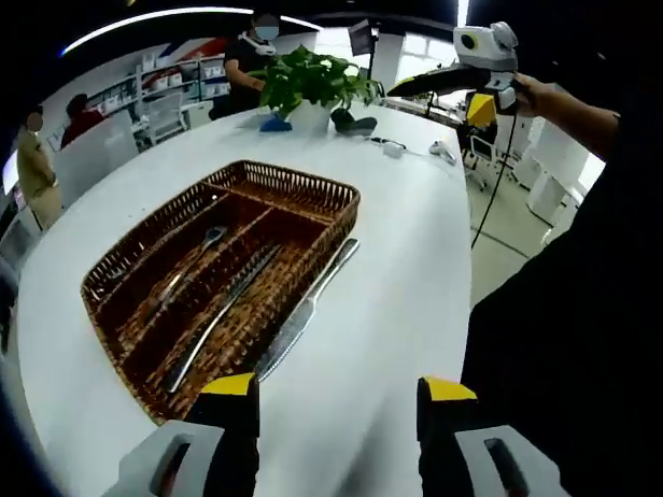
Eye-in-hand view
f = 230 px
How much distance separates the camera from the white table at pixel x=414, y=257? (Unit: centimeters) 30.1 cm
How much distance separates the camera from point x=241, y=360? (Unit: centimeters) 15.1 cm
How much distance separates the camera from point x=290, y=286? (Unit: centimeters) 19.7 cm
How much distance separates the camera from point x=395, y=111? (Unit: centimeters) 145.9 cm
How much distance separates the camera from point x=248, y=330? (Unit: centimeters) 15.2 cm
How much distance separates the camera from point x=216, y=143? (Unit: centimeters) 63.3 cm
Compute the depth of point x=159, y=257 in camera coordinates. (Unit: centimeters) 21.7 cm
Quick one: depth of point x=339, y=273? (Unit: centimeters) 26.8 cm
